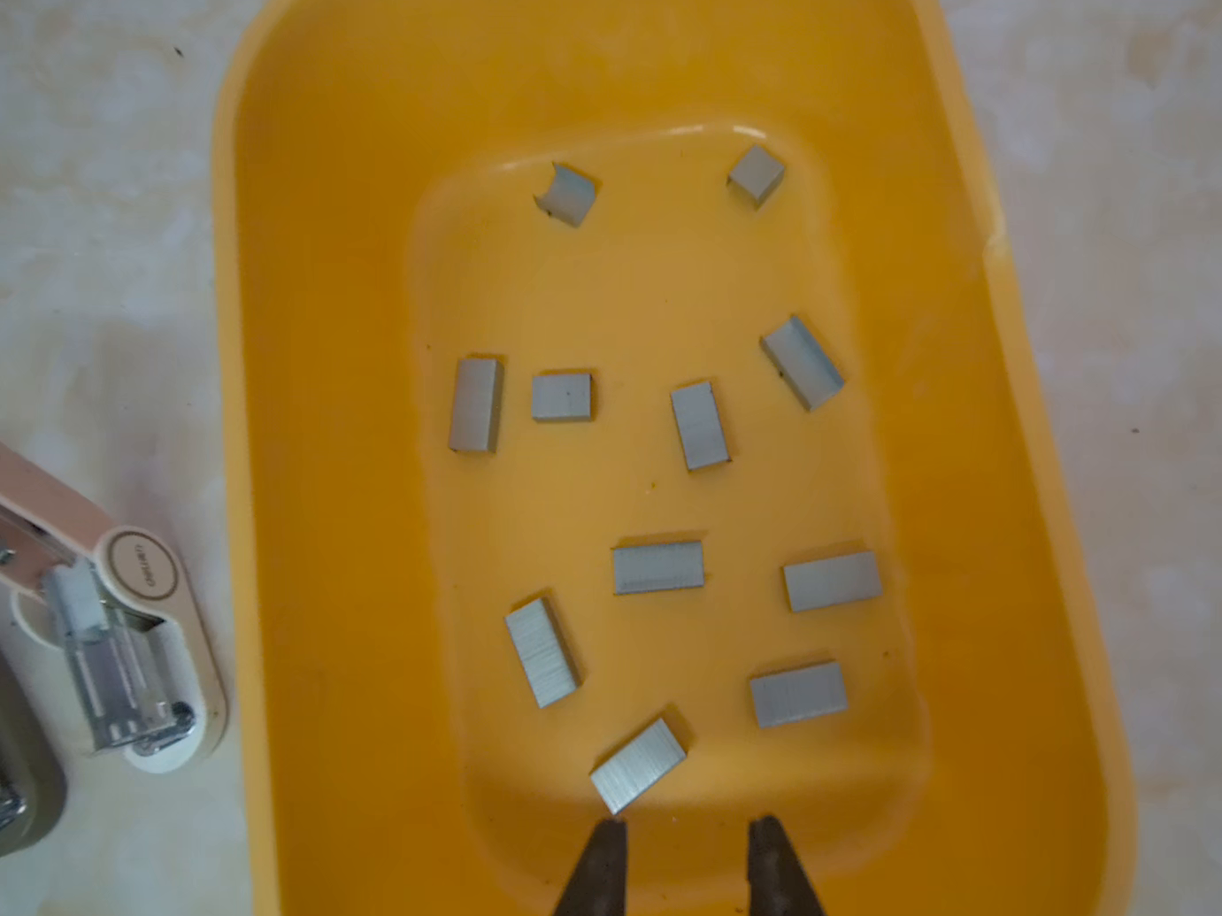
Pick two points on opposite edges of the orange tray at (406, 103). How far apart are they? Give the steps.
Physical size ~ 16.5 cm
Edges: (230, 526), (1064, 494)
Apparent size = sqrt((1064 - 230)**2 + (526 - 494)**2) = 835 px
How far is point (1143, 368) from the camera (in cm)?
18.4
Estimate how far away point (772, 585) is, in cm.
17.6
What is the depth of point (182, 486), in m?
0.191
